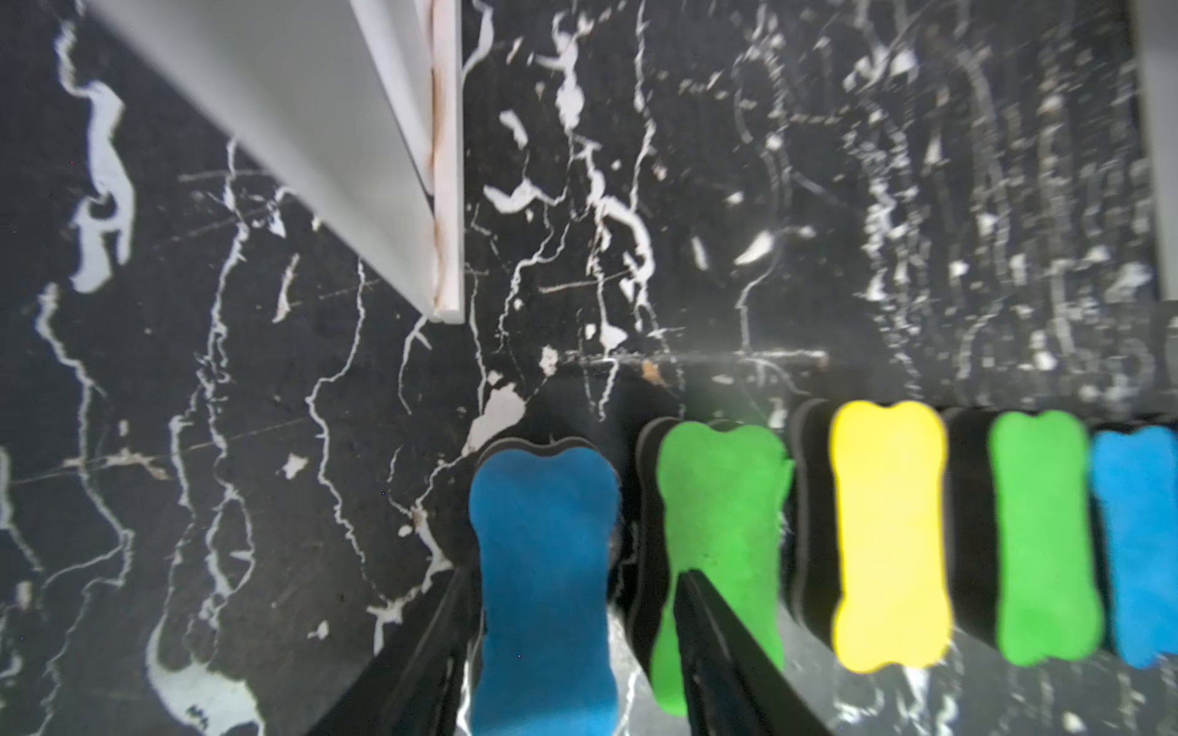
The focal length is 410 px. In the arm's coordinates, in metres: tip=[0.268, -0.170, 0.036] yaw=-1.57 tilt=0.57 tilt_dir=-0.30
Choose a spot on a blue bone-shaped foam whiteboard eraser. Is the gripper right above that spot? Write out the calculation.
Blue bone-shaped foam whiteboard eraser: pixel (542, 509)
Where the gripper would land: (572, 579)
Error right in the image: about -0.008 m
Error up in the image: about 0.016 m
Image right, in the arm's axes = (cos(yaw), sin(yaw)) = (cos(-1.57), sin(-1.57)) = (0.001, -1.000)
Image up, in the arm's axes = (-sin(yaw), cos(yaw)) = (1.000, 0.001)
Move = error right * image right + error up * image up = -0.008 * (0.001, -1.000) + 0.016 * (1.000, 0.001) = (0.016, 0.008) m
Target = tip + move = (0.268, -0.170) + (0.016, 0.008) = (0.284, -0.162) m
Distance to move = sqrt(0.016^2 + 0.008^2) = 0.018 m
Lined up (within 0.02 m)? 0.018 < 0.02, so yes
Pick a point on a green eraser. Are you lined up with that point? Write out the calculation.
Green eraser: pixel (720, 509)
Where the gripper would land: (572, 579)
Error right in the image: about 0.040 m
Error up in the image: about 0.014 m
Image right, in the arm's axes = (cos(yaw), sin(yaw)) = (cos(-1.57), sin(-1.57)) = (0.001, -1.000)
Image up, in the arm's axes = (-sin(yaw), cos(yaw)) = (1.000, 0.001)
Move = error right * image right + error up * image up = 0.040 * (0.001, -1.000) + 0.014 * (1.000, 0.001) = (0.014, -0.040) m
Target = tip + move = (0.268, -0.170) + (0.014, -0.040) = (0.282, -0.210) m
Distance to move = sqrt(0.014^2 + (-0.040)^2) = 0.042 m
Lined up (within 0.02 m)? 0.042 >= 0.02, so no
